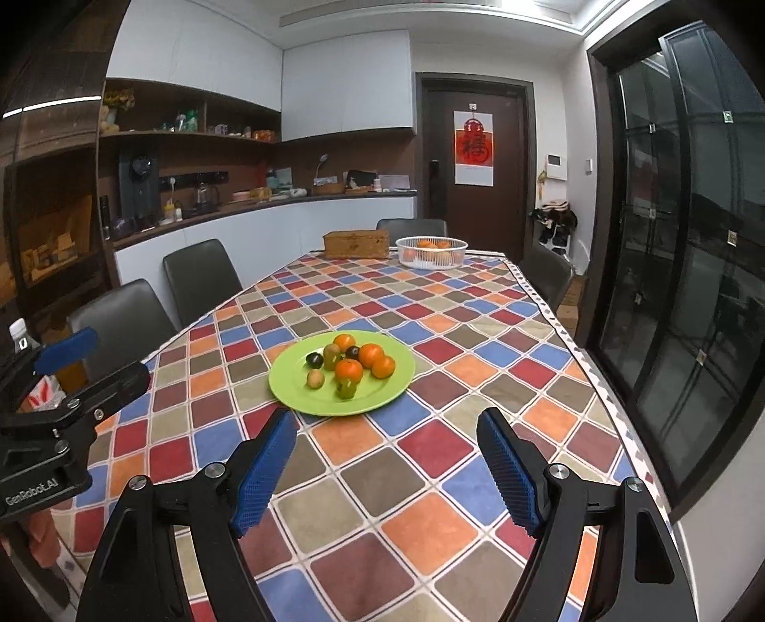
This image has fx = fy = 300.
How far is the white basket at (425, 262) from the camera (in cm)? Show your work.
Physical size ≈ 23.1 cm
Edge pixels: (397, 253), (464, 253)
Size in the image = 464 - 397 = 67 px
Distance from the camera = focal length * physical size / size in the image = 300 * 23.1 / 67 = 103.4 cm
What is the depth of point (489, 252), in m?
1.231
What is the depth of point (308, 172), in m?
2.173
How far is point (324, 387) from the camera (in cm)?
41.0
